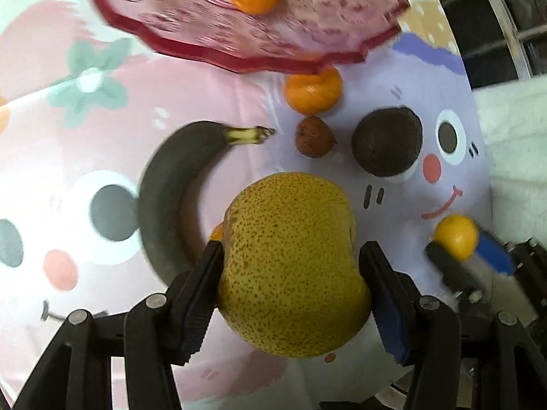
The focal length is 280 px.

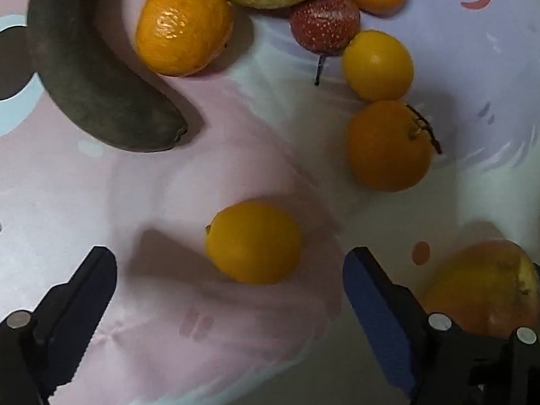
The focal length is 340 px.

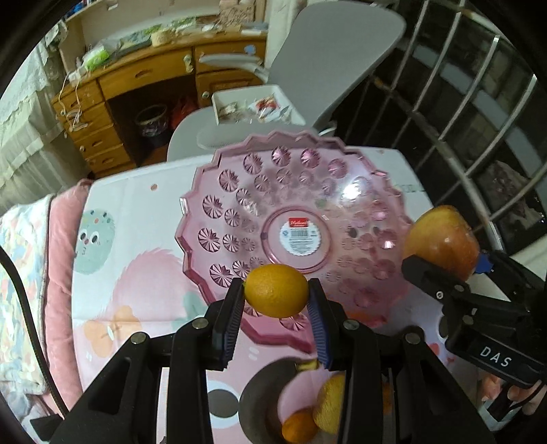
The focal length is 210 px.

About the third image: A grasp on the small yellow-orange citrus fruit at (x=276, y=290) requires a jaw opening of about 3.4 cm.
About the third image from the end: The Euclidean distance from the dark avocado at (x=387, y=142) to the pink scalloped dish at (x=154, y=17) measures 18.5 cm.
